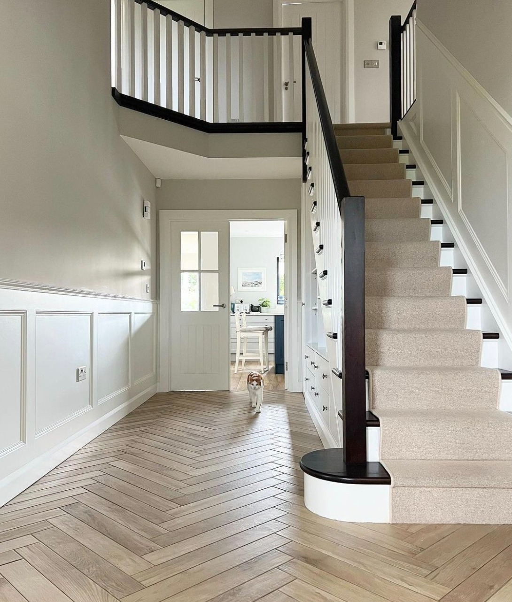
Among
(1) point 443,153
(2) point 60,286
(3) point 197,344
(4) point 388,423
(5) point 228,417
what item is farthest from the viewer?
(3) point 197,344

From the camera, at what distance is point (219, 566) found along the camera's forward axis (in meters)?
1.62

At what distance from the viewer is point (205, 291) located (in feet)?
18.1

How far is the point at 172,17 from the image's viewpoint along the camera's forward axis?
4305mm

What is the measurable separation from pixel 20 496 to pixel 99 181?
213 centimetres

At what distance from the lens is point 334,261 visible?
2473mm

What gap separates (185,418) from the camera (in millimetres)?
4020

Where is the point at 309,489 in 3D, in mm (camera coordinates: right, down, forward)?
(216, 754, 2049)

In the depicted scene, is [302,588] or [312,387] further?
[312,387]

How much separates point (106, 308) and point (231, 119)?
2589 millimetres

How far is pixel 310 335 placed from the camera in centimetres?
471

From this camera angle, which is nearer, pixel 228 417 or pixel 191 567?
pixel 191 567

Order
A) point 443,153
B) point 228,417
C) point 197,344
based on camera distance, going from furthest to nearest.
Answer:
point 197,344
point 228,417
point 443,153

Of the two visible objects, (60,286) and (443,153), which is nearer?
(60,286)

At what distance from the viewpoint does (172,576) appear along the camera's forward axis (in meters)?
1.56

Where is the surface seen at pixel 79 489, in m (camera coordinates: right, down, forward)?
(-0.83, 0.89, 2.41)

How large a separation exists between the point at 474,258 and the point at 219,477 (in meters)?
1.86

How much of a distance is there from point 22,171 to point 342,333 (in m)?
1.68

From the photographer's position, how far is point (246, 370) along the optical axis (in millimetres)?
7438

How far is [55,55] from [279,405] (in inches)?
125

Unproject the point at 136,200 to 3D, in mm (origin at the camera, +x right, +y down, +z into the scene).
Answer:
(-1086, -915, 4641)

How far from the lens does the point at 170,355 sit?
547 cm

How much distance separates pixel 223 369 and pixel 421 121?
3.09 m
